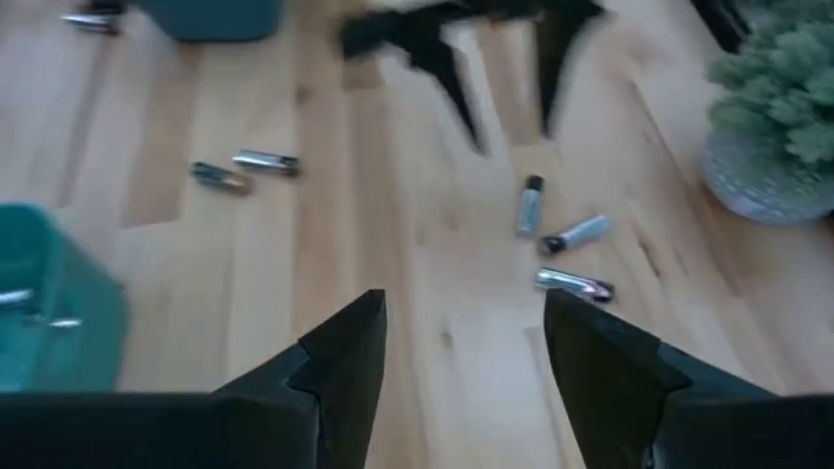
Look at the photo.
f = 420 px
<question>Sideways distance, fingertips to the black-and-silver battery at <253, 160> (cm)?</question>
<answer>14.7 cm to the left</answer>
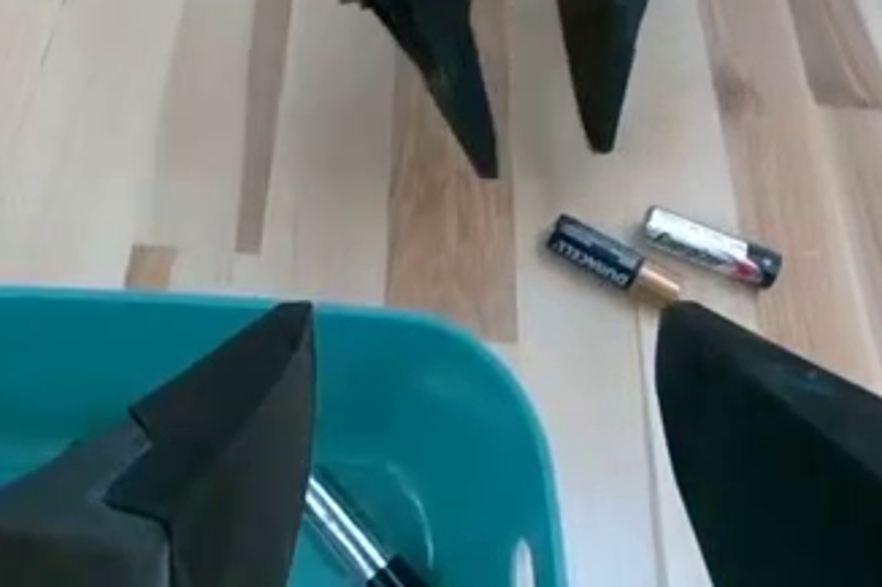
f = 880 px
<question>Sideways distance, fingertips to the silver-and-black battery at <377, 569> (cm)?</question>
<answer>1.8 cm to the left</answer>
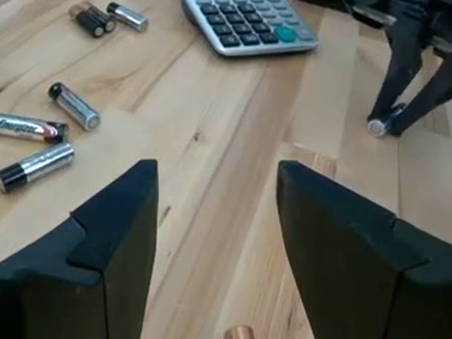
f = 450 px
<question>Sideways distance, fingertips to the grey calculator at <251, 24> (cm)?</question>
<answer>6.3 cm to the right</answer>
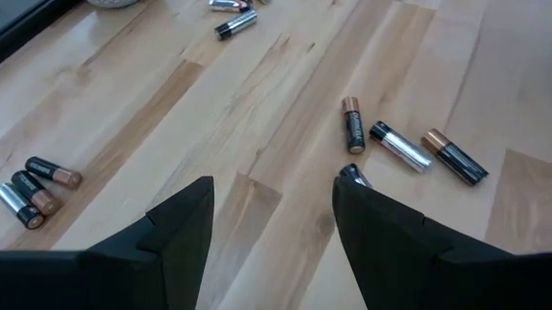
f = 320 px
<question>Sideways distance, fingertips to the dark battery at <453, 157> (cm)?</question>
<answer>14.5 cm to the right</answer>
